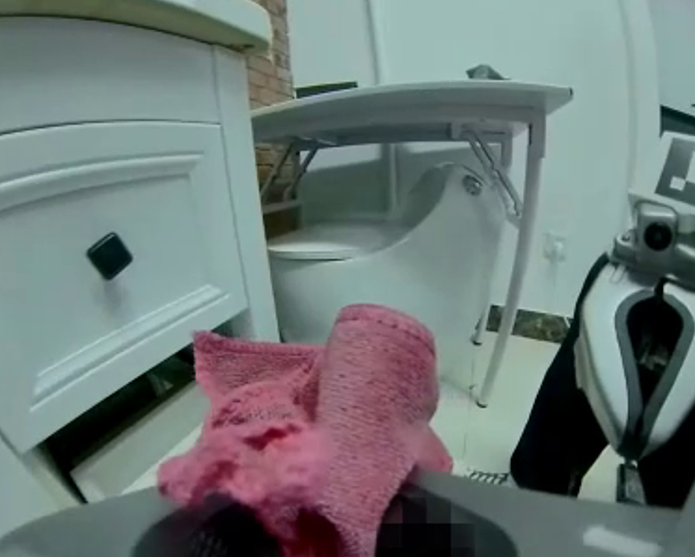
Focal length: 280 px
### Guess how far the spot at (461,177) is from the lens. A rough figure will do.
0.63 meters

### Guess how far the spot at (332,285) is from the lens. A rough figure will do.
0.67 meters

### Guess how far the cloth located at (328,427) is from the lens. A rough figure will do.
0.06 meters

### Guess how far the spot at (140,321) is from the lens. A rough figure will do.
0.21 meters

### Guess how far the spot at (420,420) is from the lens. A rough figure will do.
0.08 meters

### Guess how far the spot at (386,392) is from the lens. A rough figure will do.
0.07 meters

